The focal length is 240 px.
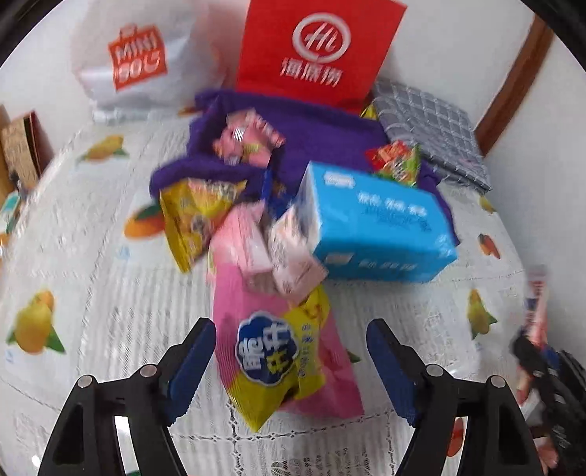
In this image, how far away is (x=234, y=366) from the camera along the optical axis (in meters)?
0.115

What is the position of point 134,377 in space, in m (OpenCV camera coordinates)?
(-0.054, 0.046, 0.059)

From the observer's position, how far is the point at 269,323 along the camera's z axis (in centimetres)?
11.5

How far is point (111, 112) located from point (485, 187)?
2.559 ft

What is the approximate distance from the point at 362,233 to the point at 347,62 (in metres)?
0.311

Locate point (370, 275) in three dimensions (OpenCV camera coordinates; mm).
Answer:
(72, 33, 215)

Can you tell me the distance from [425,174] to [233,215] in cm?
29.5

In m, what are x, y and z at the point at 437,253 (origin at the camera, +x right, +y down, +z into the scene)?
(0.134, 0.012, 0.196)

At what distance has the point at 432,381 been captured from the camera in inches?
2.32

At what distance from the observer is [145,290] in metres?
0.166

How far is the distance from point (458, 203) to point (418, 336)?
313 mm

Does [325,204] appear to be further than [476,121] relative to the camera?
No

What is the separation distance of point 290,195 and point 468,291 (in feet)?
0.848

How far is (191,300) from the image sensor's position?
0.568ft

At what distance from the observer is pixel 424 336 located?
200 mm

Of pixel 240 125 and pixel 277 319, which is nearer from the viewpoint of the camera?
pixel 277 319

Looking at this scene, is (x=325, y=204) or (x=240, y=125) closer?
(x=325, y=204)

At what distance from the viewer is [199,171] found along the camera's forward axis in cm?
21.3

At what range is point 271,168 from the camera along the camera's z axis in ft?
0.703

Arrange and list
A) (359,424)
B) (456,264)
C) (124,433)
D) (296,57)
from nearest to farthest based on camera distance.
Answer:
1. (124,433)
2. (359,424)
3. (456,264)
4. (296,57)

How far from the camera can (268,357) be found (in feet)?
0.357

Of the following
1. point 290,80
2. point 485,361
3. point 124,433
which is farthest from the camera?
point 290,80

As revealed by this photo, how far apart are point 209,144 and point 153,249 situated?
14.1 centimetres
